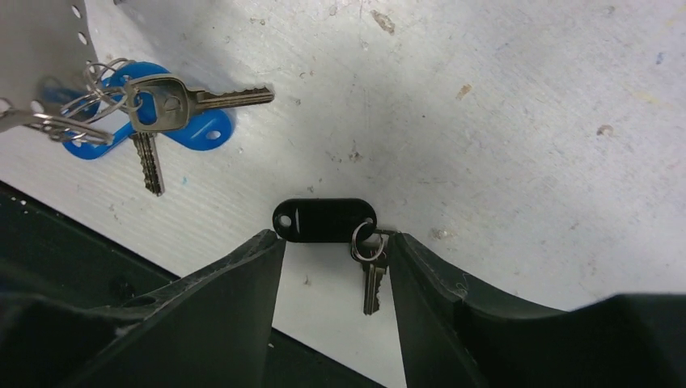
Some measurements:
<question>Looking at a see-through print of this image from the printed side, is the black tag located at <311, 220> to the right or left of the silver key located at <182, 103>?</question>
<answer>right</answer>
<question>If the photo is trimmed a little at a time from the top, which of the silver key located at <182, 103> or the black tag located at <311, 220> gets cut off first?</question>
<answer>the silver key</answer>
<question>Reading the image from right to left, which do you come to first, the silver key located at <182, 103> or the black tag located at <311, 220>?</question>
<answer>the black tag</answer>
